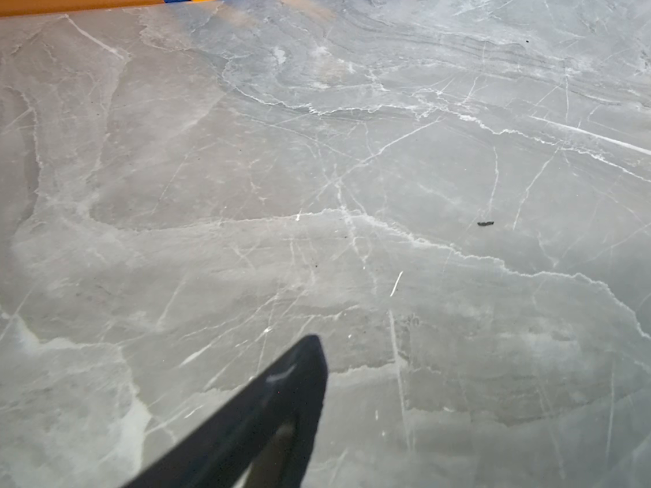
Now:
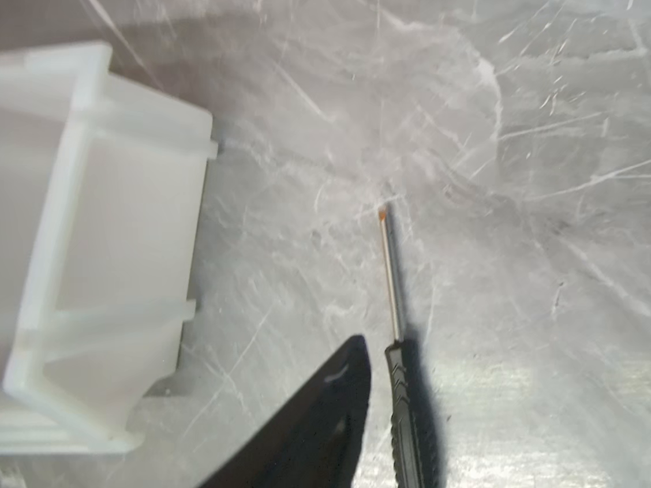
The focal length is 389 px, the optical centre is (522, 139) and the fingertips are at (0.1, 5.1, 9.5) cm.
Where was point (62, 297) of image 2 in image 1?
out of view
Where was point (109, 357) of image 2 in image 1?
out of view
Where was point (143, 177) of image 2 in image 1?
out of view
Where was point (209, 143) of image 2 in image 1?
out of view
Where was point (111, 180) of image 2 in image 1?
out of view
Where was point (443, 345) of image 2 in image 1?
out of view
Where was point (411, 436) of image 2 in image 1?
out of view
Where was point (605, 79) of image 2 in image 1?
[331, 426]
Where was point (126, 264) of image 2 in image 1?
out of view
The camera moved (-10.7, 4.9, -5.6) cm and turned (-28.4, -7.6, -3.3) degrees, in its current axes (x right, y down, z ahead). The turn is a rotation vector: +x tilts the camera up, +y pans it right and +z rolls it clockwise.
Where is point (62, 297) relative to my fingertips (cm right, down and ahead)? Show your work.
Same point in image 1: out of view, so can't triangulate
Depth ≈ 16.4 cm
Right of the camera ≈ -19.5 cm
Down from the camera ≈ 6.3 cm
From the fingertips = (right, down, depth) - fingertips = (-19.5, 6.3, 16.4) - (0.1, 5.1, 9.5) = (-19.6, 1.2, 6.9) cm
Is that point where the fingertips would close? no
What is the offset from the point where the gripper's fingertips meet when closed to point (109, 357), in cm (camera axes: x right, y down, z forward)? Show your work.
Same point in image 1: out of view, so can't triangulate
Depth ≈ 18.4 cm
Right of the camera ≈ -19.6 cm
Down from the camera ≈ 9.7 cm
From the fingertips = (right, down, depth) - fingertips = (-19.6, 9.7, 18.4) - (0.1, 5.1, 9.5) = (-19.7, 4.6, 8.9) cm
Is that point where the fingertips would close? no
